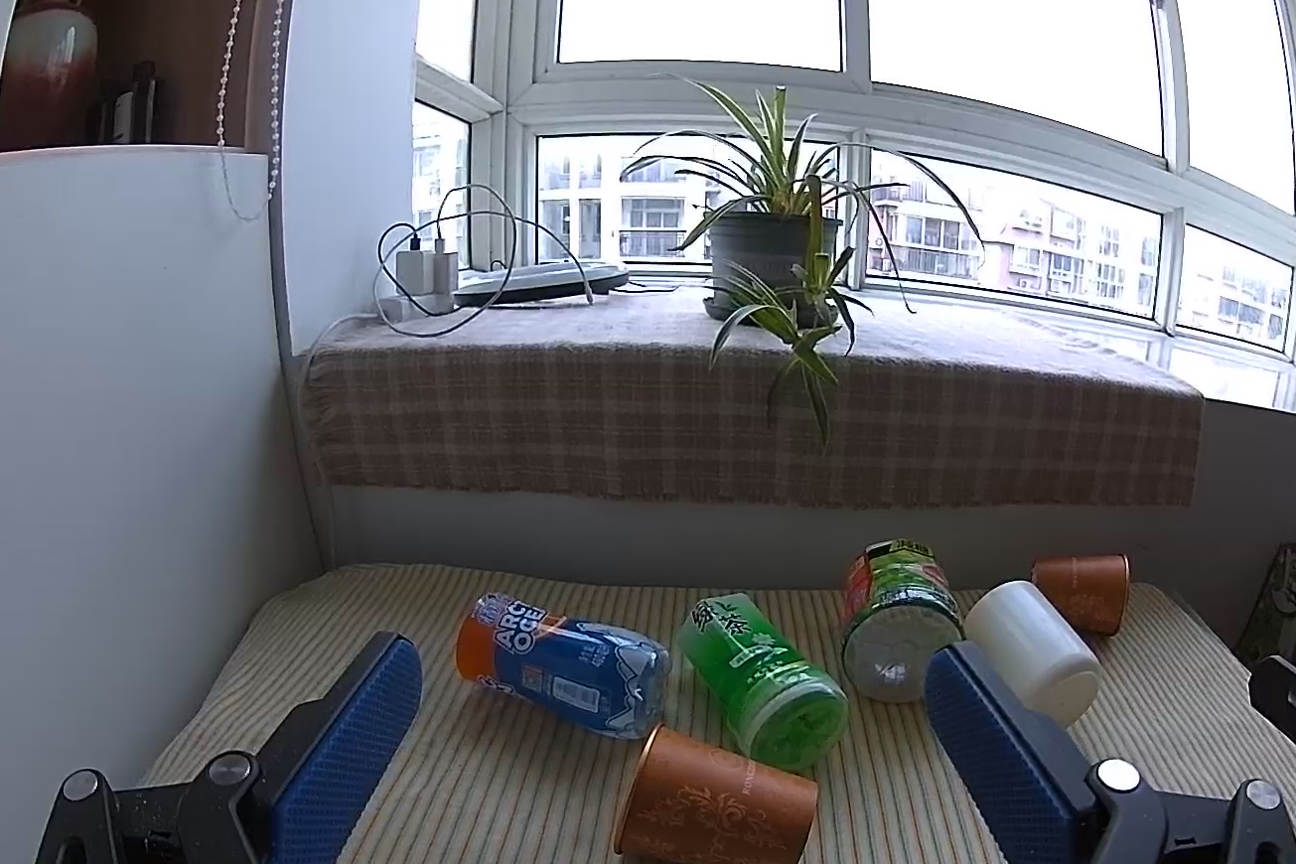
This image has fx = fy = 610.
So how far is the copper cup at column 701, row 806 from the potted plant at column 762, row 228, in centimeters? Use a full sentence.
The actual distance between the copper cup at column 701, row 806 and the potted plant at column 762, row 228 is close to 50.4 centimeters.
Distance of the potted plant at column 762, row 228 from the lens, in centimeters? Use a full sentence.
Looking through the camera, the potted plant at column 762, row 228 is about 55.8 centimeters away.
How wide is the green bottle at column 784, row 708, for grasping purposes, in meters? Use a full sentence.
The real width of the green bottle at column 784, row 708 is roughly 0.056 meters.
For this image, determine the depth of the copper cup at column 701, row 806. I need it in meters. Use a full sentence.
The depth of the copper cup at column 701, row 806 is 0.239 meters.
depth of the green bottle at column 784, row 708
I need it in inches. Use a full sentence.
The range from the camera to the green bottle at column 784, row 708 is 11.7 inches.
